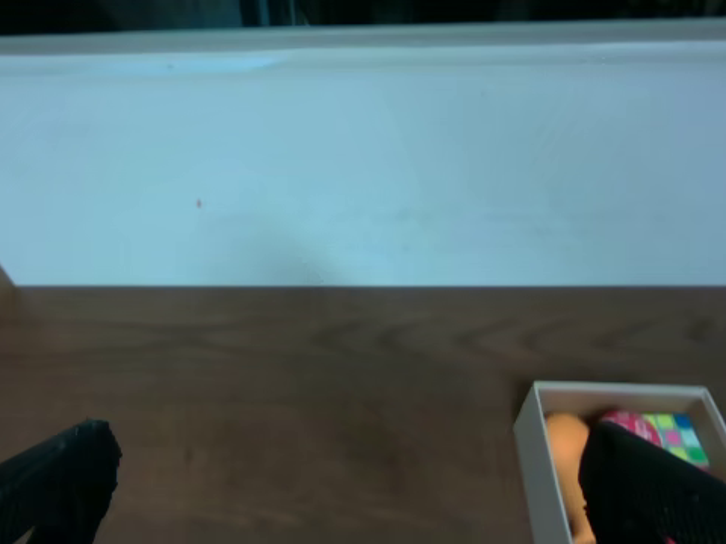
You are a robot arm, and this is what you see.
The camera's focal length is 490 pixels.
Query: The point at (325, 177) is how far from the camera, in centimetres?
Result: 63.2 cm.
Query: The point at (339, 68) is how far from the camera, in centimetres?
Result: 53.4 cm.
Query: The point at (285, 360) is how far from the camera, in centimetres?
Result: 69.1 cm.
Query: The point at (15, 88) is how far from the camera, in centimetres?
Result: 54.8 cm.
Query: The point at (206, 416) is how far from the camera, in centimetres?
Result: 63.1 cm.
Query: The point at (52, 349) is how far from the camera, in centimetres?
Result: 70.6 cm.
